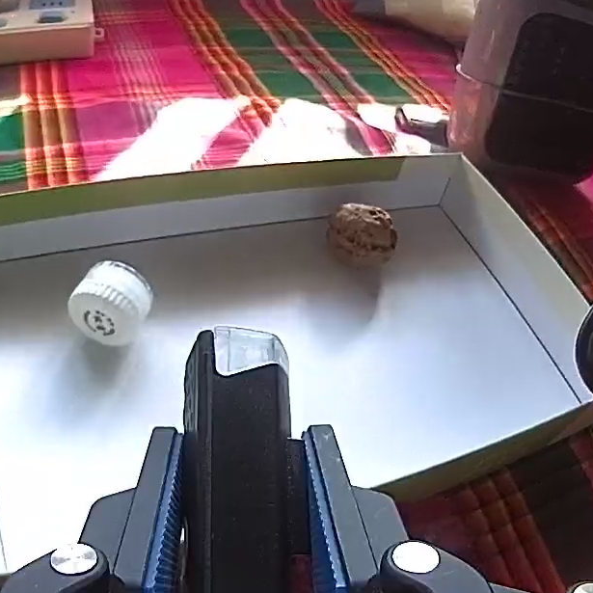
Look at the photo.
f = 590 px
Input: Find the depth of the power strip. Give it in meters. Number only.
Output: 0.353
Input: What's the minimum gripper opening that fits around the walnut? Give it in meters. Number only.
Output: 0.030
